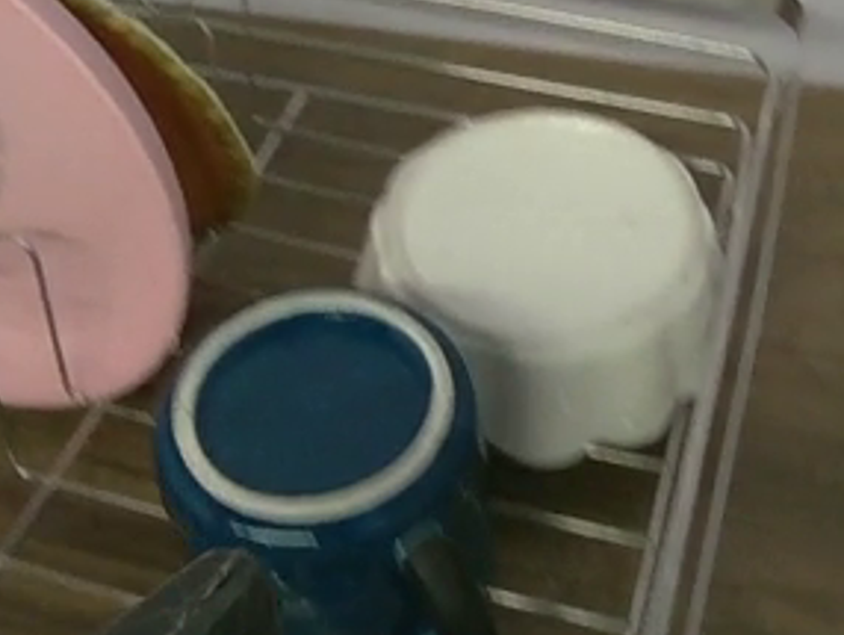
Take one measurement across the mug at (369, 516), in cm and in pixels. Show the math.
Real size: about 7.3 cm
Edges: (190, 543), (482, 499)
Apparent size = sqrt((482 - 190)^2 + (543 - 499)^2) = 295 px
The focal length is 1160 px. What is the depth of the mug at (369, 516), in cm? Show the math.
Distance from the camera = focal length * real size / apparent size = 1160 * 7.3 / 295 = 28.7 cm
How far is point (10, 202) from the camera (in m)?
0.371
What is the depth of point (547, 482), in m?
0.408
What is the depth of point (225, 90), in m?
0.547
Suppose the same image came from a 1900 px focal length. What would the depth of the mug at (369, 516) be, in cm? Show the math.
Distance from the camera = focal length * real size / apparent size = 1900 * 7.3 / 295 = 47.0 cm
